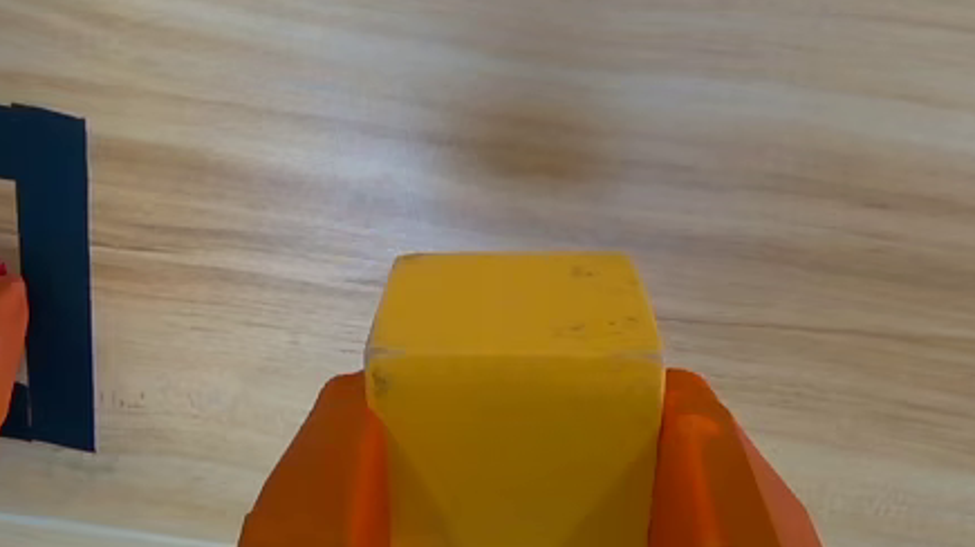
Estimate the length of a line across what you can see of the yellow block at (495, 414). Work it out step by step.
Actual size ≈ 4.0 cm
Opposite edges: (377, 414), (660, 414)
Size in the image = 660 - 377 = 283 px
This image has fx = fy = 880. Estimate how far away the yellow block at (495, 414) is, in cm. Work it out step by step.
Depth = focal length · actual size / size in the image = 880 · 4.0 / 283 = 12.4 cm
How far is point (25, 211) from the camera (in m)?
0.241
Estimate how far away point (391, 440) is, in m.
0.127
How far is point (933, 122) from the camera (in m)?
0.224
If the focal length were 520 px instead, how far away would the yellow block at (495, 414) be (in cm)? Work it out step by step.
Depth = focal length · actual size / size in the image = 520 · 4.0 / 283 = 7.3 cm
